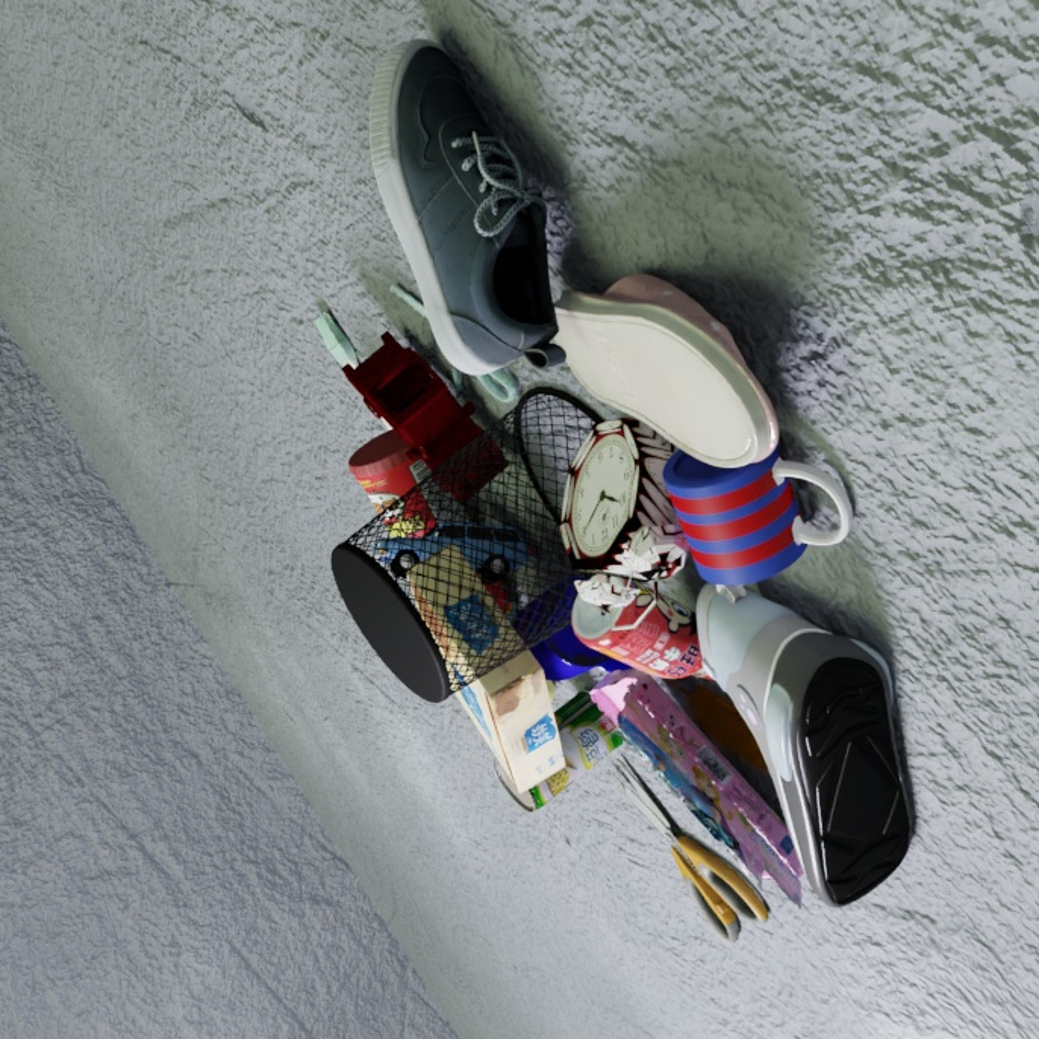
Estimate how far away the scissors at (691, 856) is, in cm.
141.0
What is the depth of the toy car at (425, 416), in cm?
121.8
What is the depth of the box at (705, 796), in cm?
116.1
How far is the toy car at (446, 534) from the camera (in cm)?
129.7
